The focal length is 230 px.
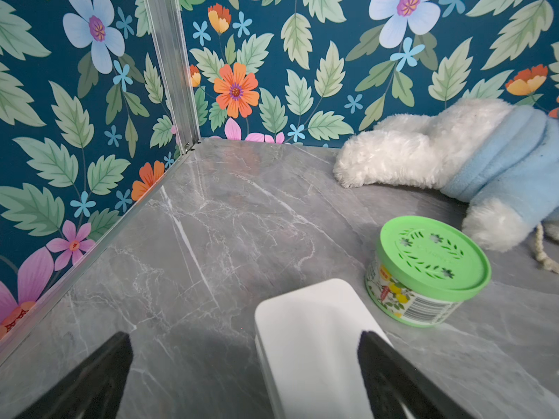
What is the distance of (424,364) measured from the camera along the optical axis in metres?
0.181

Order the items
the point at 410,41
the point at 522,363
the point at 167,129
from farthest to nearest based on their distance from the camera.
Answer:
1. the point at 167,129
2. the point at 410,41
3. the point at 522,363

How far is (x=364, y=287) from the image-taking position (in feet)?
0.738

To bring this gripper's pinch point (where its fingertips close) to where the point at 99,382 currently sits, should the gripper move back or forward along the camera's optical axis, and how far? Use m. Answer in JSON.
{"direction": "back", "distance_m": 0.036}

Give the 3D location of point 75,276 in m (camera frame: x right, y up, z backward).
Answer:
(-0.215, -0.066, -0.218)

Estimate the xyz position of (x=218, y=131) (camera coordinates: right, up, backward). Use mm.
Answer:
(-136, 158, -497)

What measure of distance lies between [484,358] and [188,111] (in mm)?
535

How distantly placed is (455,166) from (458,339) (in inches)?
6.14

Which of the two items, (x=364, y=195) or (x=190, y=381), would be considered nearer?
(x=190, y=381)

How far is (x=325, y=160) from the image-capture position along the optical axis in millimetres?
402

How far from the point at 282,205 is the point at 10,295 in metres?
0.322

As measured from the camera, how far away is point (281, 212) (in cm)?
30.1

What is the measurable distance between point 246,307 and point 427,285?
0.136 metres

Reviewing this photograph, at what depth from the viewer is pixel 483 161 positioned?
251mm

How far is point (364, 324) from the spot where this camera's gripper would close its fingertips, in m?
0.082

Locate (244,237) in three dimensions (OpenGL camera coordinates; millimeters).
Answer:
(-43, -31, -267)

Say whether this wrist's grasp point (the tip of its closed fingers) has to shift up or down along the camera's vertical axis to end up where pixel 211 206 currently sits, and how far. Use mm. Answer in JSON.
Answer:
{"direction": "up", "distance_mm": 54}

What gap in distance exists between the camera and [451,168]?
0.266 m

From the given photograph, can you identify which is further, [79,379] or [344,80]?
[344,80]

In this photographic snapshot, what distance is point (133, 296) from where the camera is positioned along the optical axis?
207 mm

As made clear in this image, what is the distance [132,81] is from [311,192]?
329 millimetres

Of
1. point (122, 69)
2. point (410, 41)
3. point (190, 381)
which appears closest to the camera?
point (190, 381)

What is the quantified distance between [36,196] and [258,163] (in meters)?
0.294

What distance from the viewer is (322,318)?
146mm

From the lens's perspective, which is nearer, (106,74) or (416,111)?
(106,74)

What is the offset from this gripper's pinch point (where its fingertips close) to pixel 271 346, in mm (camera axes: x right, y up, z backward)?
(8, -22, -38)

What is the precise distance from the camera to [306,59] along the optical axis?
397 mm
